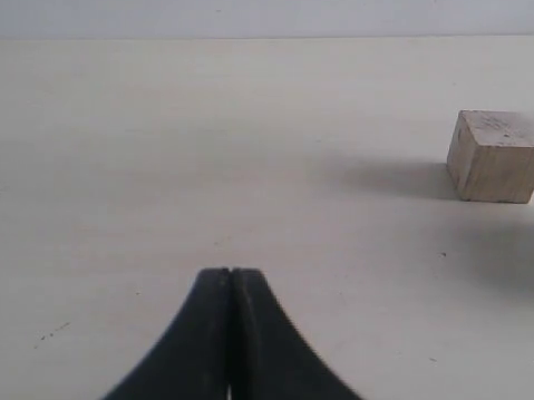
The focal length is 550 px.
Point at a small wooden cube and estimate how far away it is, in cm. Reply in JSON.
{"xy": [497, 154], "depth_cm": 38.5}
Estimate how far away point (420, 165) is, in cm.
45.1
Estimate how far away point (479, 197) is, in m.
0.410
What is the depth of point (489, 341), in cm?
31.2
